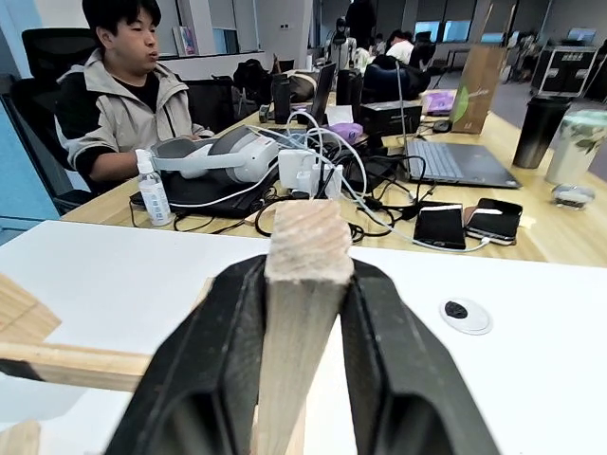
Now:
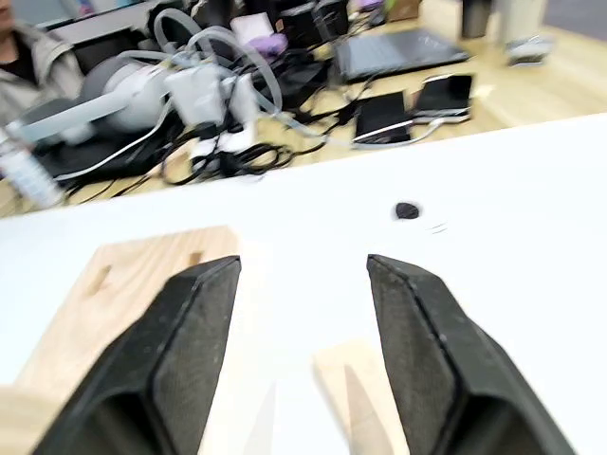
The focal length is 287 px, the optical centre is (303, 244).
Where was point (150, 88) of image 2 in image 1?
[263, 155]
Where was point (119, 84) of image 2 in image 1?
[243, 148]
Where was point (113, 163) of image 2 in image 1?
[220, 205]
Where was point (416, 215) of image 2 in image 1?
[463, 316]
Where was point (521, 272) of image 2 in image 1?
[538, 384]
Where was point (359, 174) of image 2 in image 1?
[419, 269]
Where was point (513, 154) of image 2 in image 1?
[546, 286]
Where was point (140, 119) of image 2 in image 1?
[250, 176]
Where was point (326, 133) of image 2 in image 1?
[392, 224]
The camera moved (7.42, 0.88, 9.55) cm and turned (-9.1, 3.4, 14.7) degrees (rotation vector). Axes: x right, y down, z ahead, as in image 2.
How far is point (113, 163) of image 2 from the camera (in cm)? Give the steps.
Same point in image 1: (220, 205)
Lens distortion: small
With the camera's turn undone = (220, 205) rotated by (9.1, -3.4, -14.7) degrees = (185, 182)
Shift in x = 185 - 113 = 72 px
Pixels from centre = 185 - 303 = -118 px
Depth = (focal length * move right - pixels from centre * move ahead) / shift = (287 * 7.42 - (-118) * 9.55) / 72 = (2129.54 - (-1126.9)) / 72 = 3256.44 / 72 = 45.2 cm
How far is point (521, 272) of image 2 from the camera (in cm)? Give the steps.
Same point in image 1: (538, 384)
Lens distortion: small
With the camera's turn undone = (538, 384) rotated by (9.1, -3.4, -14.7) degrees = (521, 272)
Shift in x = 521 - 521 = 0 px, too small to triangulate
Estimated depth ≈ 21.0 cm
